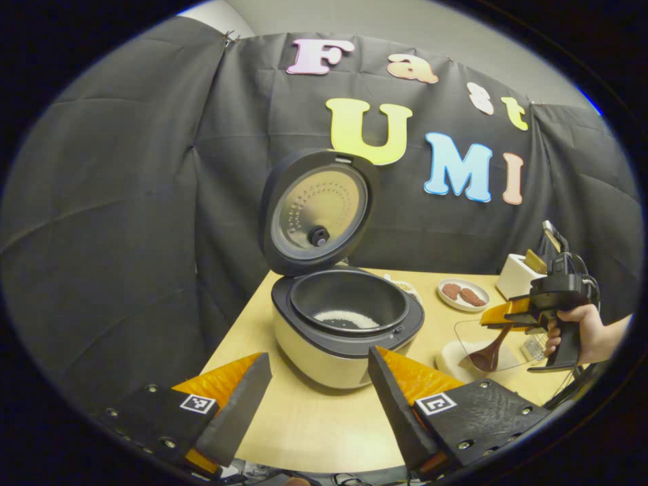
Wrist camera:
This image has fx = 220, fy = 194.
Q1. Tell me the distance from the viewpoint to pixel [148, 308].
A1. 20.7 inches or so.

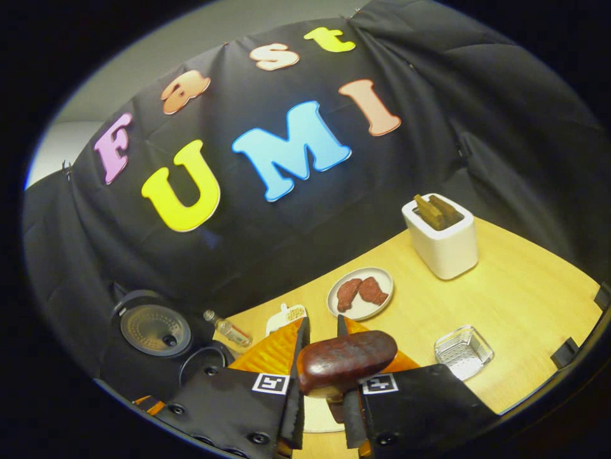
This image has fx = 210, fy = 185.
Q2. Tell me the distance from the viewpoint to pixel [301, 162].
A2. 26.7 inches or so.

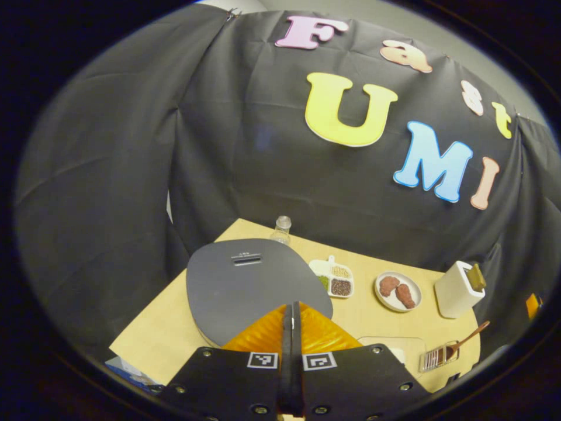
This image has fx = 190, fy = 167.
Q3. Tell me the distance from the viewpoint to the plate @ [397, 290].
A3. 19.8 inches or so.

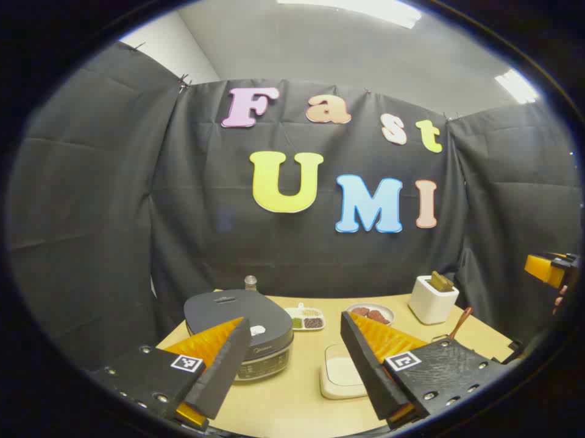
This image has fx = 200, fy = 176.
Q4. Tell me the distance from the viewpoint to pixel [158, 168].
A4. 32.1 inches or so.

